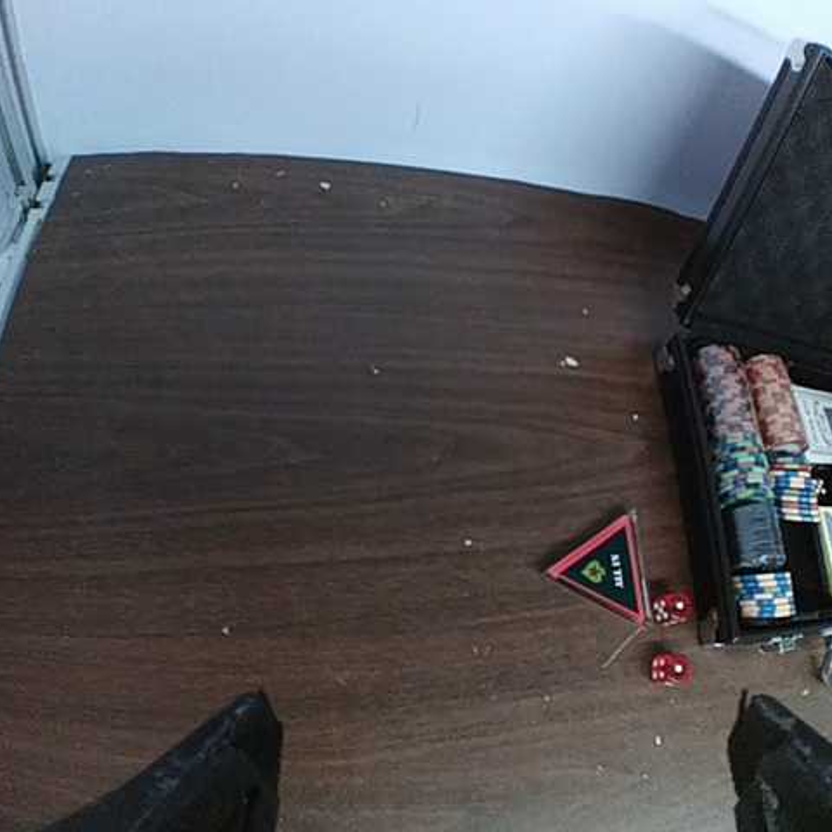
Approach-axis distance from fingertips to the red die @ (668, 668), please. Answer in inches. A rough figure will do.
~6 inches
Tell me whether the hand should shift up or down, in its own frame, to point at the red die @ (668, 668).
down
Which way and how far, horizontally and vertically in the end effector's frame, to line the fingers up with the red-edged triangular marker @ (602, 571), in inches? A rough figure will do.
right by 2 inches, then down by 4 inches
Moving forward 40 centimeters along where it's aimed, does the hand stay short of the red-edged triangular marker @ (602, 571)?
no
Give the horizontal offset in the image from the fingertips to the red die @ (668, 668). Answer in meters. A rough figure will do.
right by 0.09 meters
